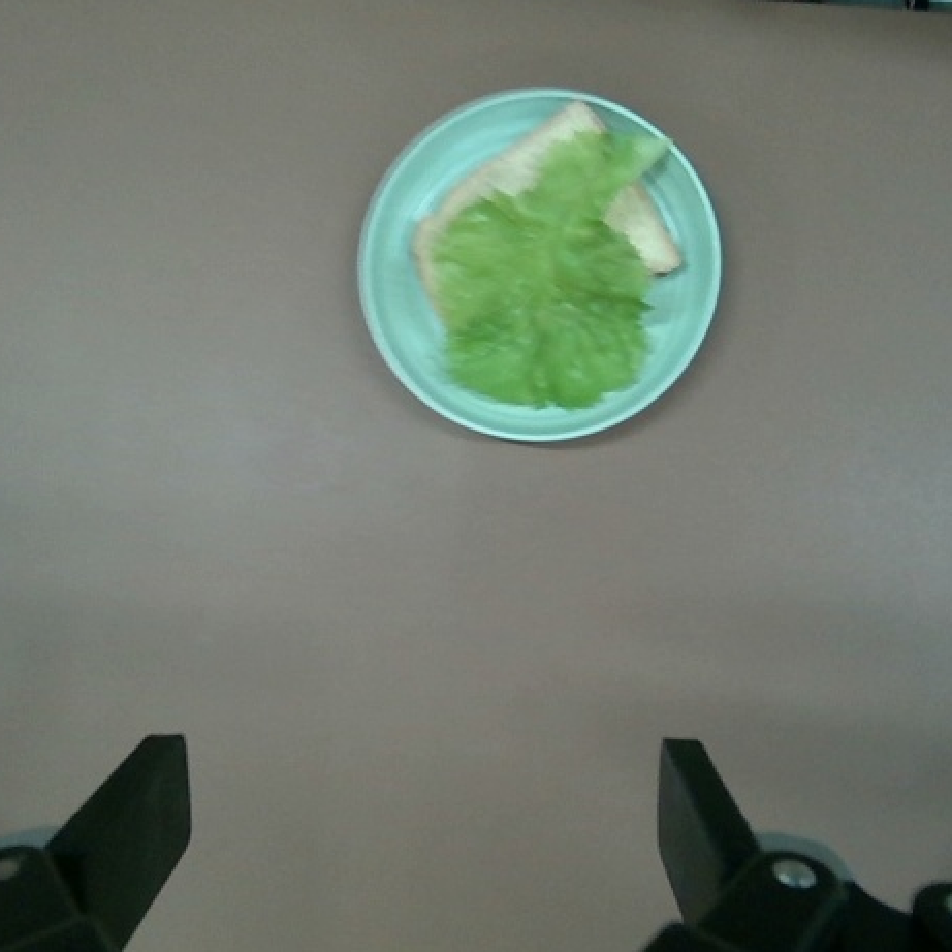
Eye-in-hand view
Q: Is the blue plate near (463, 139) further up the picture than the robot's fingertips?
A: Yep
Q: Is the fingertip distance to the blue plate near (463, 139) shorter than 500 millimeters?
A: Yep
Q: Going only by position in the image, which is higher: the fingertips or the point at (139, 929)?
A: The fingertips
